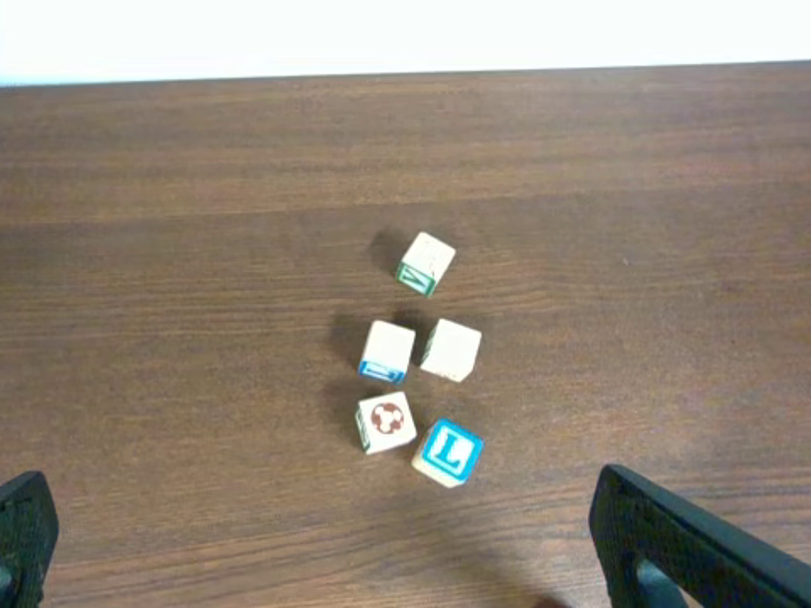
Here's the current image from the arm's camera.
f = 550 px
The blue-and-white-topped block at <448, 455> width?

roughly 3.4 centimetres

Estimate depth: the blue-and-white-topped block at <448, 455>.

roughly 34.2 centimetres

